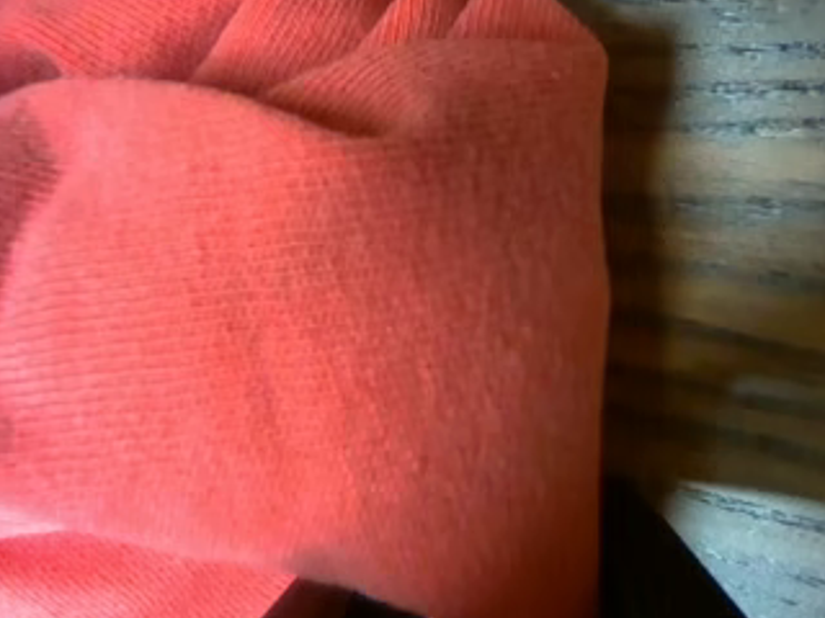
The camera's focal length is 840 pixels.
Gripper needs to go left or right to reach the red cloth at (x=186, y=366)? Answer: Left
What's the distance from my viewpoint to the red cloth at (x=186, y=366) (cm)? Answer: 8.3 cm
